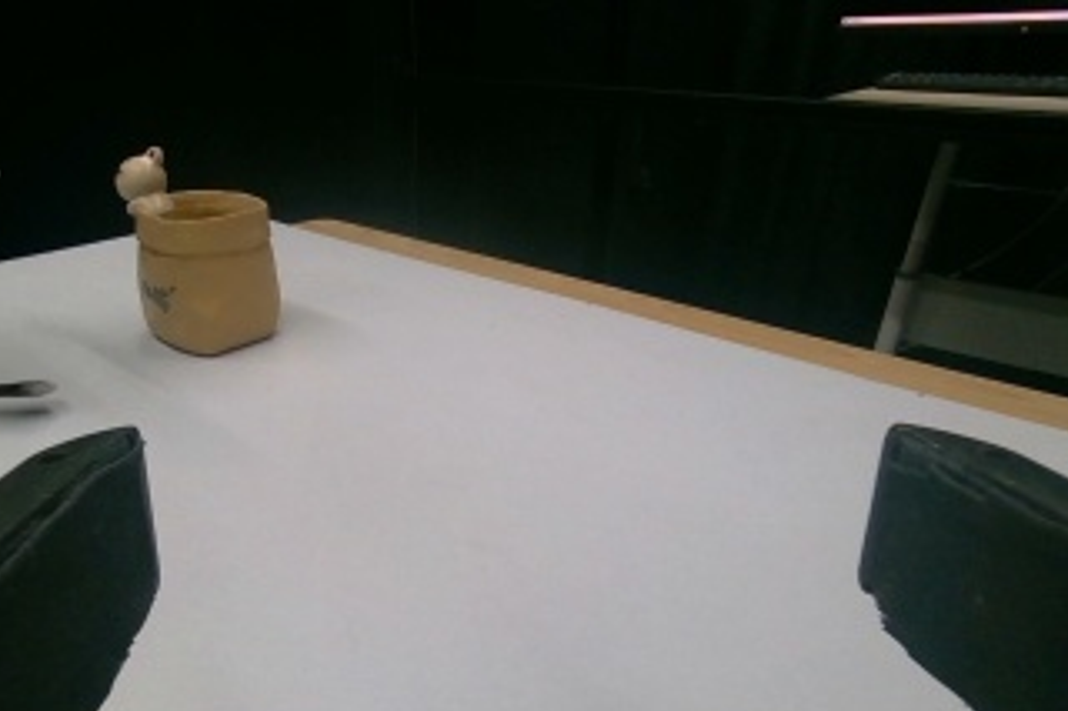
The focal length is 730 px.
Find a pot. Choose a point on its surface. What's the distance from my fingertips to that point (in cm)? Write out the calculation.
Where the fingertips would meet: at (496, 442), depth ~ 11.2 cm
Pot: at (208, 278), depth ~ 38.9 cm
Ahead = object depth - fingertip depth = 38.9 - 11.2 = 27.7 cm
Right of the fingertips ~ -13.2 cm
Down from the fingertips ~ -7.2 cm
Straight-line distance = sqrt(ahead**2 + right**2 + down**2) = sqrt(27.7**2 + (-13.2)**2 + (-7.2)**2) = 31.5 cm
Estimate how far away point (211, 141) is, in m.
1.058
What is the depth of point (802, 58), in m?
1.661
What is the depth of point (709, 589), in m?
0.244
